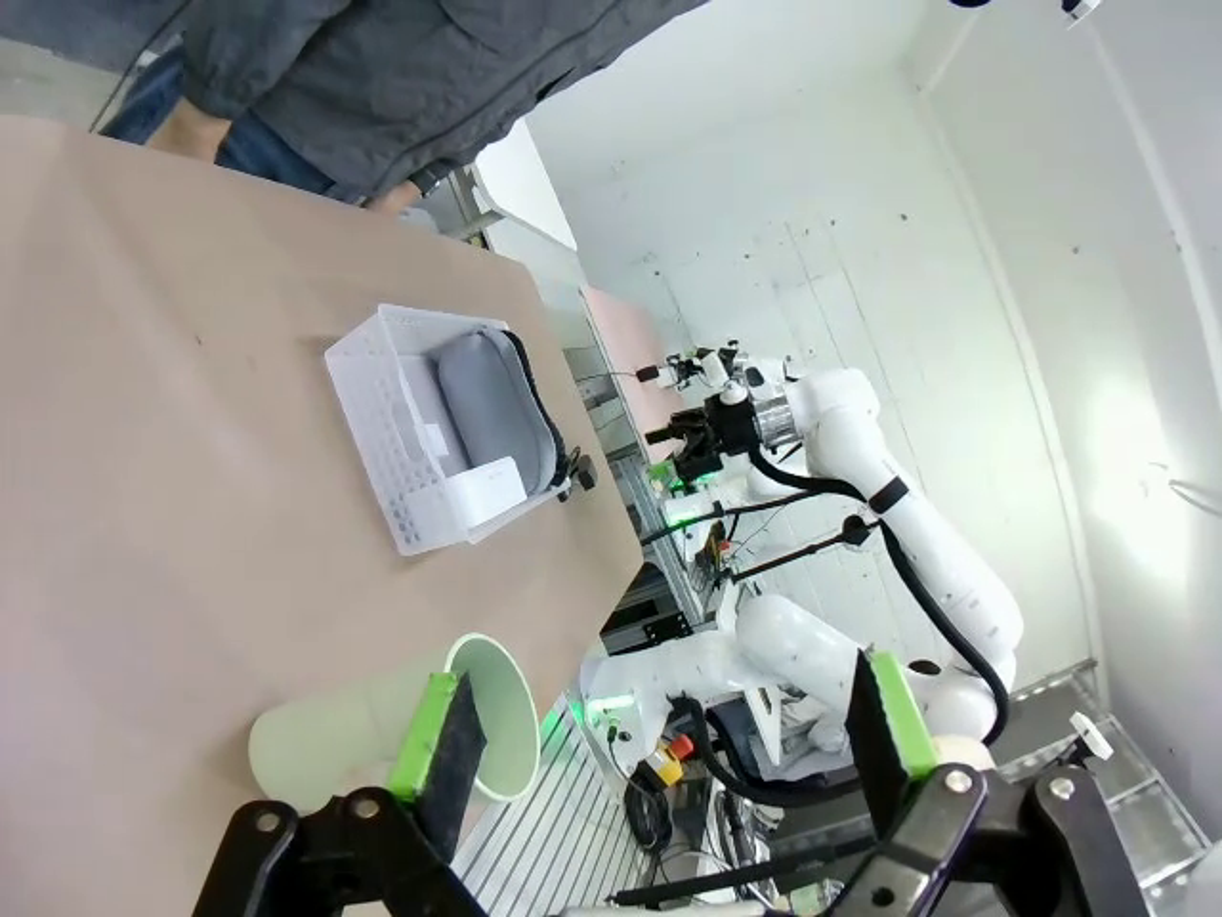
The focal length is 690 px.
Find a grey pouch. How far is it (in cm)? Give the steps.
Position in the image: (485, 381)
Edges: (468, 335), (533, 494)
Size in the image = √((533 − 468)² + (494 − 335)²) = 172 px
Real size ≈ 18.6 cm
Depth = focal length × real size / size in the image = 690 × 18.6 / 172 = 74.6 cm
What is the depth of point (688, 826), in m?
1.173
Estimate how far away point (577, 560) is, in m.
0.945
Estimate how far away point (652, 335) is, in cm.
283.6
